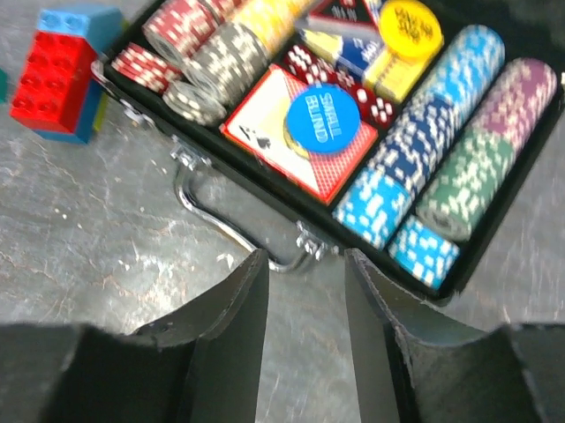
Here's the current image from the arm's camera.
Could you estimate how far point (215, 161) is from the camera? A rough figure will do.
Approximately 26 centimetres.

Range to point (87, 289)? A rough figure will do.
Looks like 28 centimetres.

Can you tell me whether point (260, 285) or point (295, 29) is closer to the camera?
That would be point (260, 285).

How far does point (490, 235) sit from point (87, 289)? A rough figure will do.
Around 28 centimetres, point to point.

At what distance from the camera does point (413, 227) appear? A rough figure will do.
The camera is 24 centimetres from point (413, 227).

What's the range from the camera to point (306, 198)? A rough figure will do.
Close to 25 centimetres.

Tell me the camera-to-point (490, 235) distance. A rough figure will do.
Looks like 24 centimetres.

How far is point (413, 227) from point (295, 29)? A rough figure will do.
Looks like 17 centimetres.

